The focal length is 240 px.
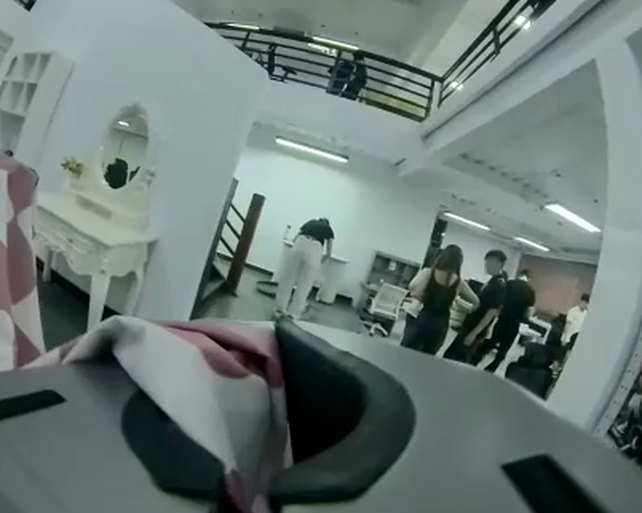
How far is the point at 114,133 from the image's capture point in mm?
1208

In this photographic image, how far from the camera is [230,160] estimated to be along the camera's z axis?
135.7 cm

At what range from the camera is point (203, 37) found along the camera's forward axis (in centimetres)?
111.5

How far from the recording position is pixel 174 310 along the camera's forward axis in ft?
4.890

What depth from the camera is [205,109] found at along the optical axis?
48.94 inches

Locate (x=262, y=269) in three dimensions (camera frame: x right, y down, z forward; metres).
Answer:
(-1.002, 0.241, 4.186)

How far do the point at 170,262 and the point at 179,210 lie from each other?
36.0cm

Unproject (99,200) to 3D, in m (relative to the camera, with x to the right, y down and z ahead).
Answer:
(-1.539, -0.319, 1.247)

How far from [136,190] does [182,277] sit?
2.184ft

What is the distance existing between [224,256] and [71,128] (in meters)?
2.574

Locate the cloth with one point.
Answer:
(203, 389)

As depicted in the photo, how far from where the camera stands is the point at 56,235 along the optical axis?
0.880m

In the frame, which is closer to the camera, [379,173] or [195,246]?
[195,246]

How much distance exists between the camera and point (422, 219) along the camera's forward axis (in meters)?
4.301

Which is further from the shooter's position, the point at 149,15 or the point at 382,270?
the point at 382,270

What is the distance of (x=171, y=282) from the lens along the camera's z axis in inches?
56.88

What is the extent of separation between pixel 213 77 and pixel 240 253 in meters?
1.993

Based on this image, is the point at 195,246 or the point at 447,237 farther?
the point at 447,237
